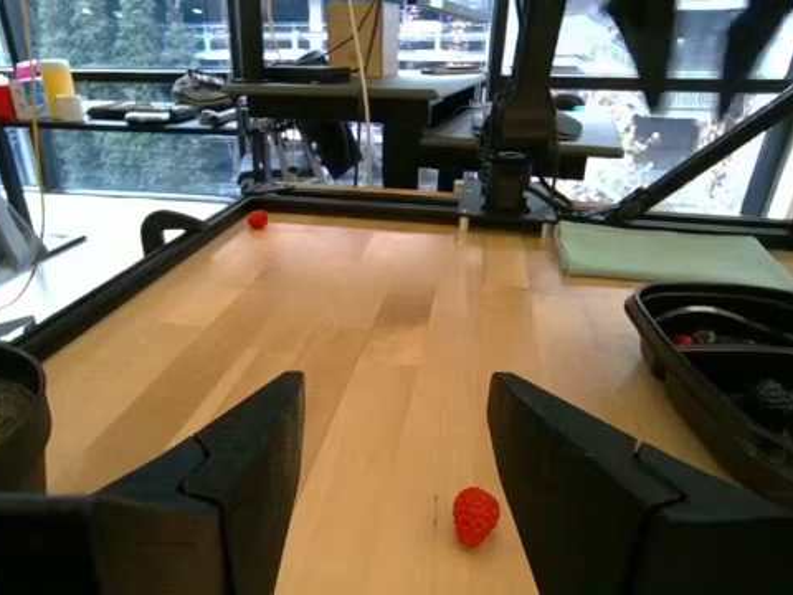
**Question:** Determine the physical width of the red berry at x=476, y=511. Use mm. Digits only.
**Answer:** 22

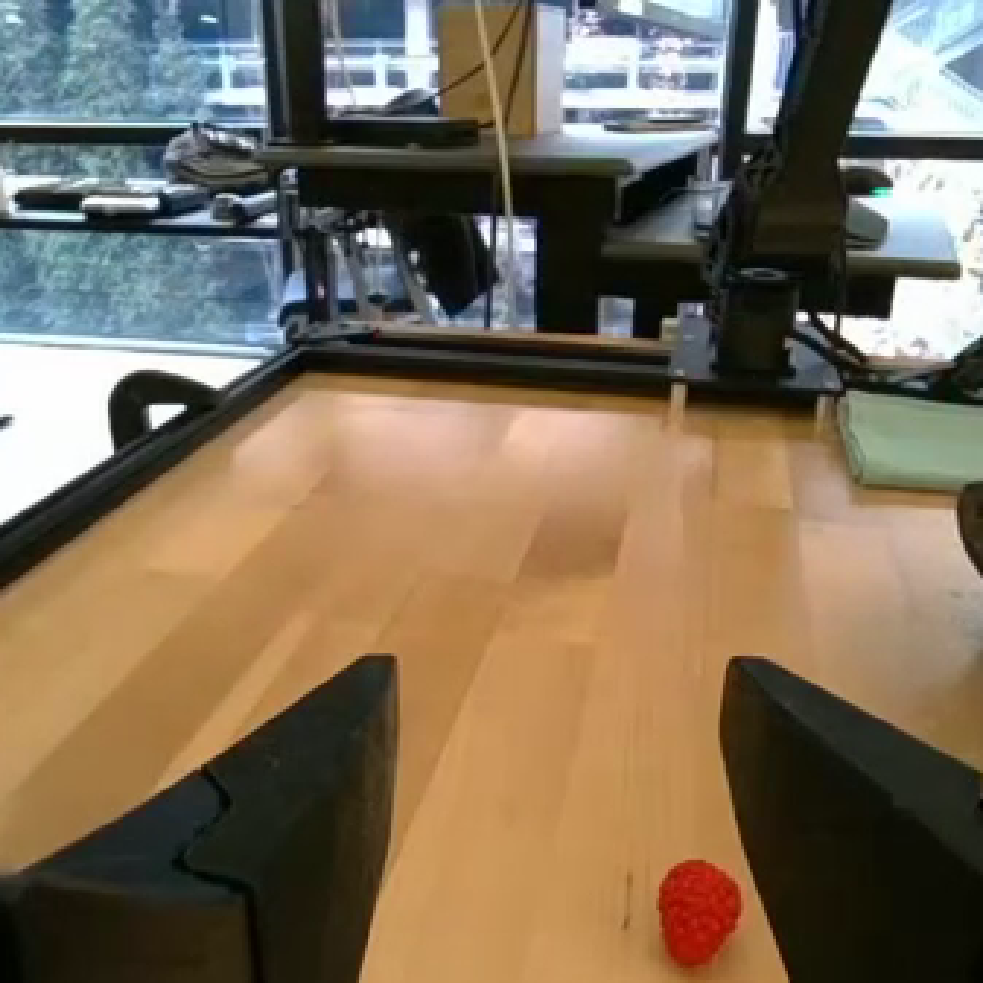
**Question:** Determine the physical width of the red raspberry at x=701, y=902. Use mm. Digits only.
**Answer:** 23

